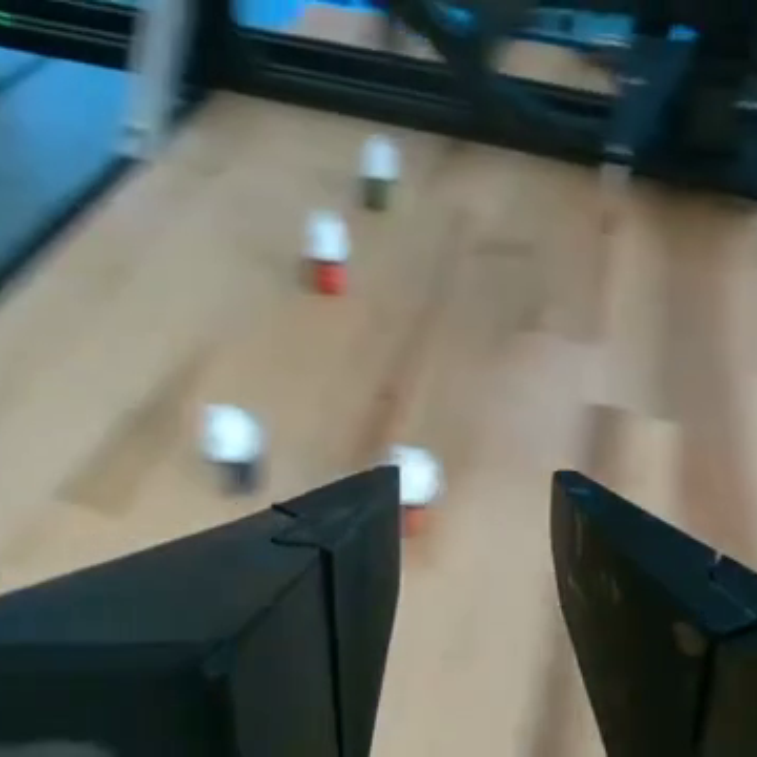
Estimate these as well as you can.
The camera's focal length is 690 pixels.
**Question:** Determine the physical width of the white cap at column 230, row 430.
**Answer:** 0.023 m

